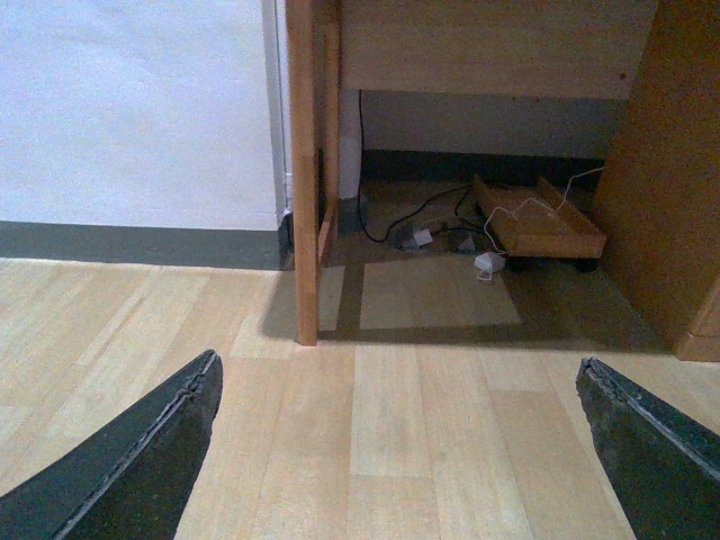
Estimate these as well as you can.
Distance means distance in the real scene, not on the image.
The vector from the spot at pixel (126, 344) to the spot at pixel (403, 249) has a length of 71.3 cm.
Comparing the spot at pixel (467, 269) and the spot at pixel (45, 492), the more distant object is the spot at pixel (467, 269).
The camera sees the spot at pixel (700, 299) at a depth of 84.3 cm.
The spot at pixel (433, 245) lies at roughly 126.6 cm from the camera.
